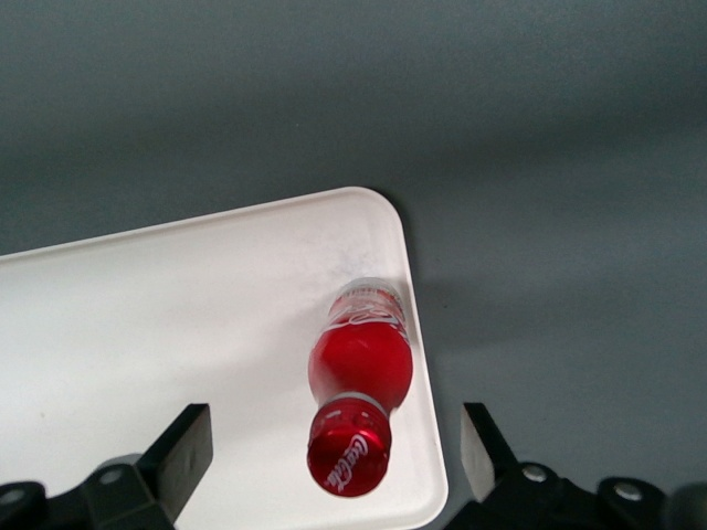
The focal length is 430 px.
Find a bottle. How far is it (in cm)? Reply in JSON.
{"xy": [359, 358], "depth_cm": 19.4}
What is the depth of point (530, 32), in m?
0.284
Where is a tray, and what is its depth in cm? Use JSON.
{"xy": [130, 326], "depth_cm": 31.9}
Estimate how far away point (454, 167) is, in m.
0.297
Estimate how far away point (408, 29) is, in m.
0.285
